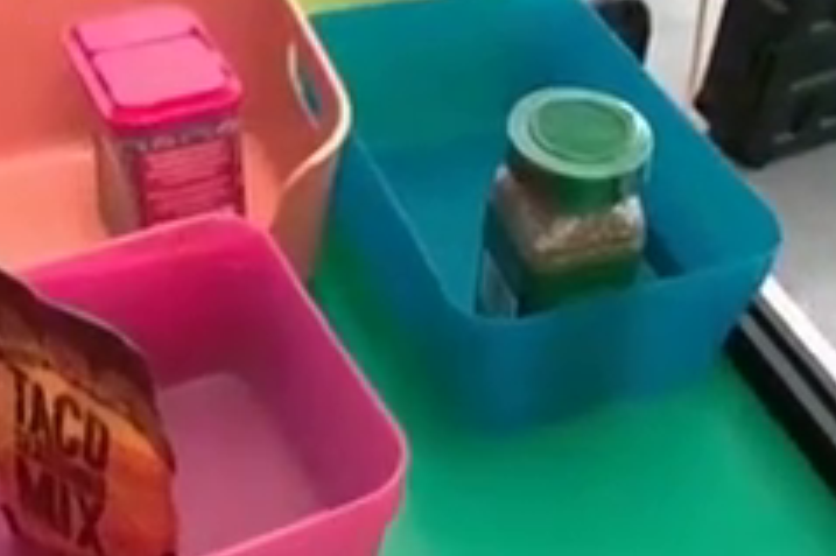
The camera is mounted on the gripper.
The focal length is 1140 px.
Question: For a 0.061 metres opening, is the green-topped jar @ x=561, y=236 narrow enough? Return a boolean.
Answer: true

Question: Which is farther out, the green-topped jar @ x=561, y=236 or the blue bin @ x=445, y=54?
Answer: blue bin

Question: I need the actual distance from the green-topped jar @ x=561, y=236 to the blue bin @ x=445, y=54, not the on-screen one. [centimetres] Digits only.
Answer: 18.0

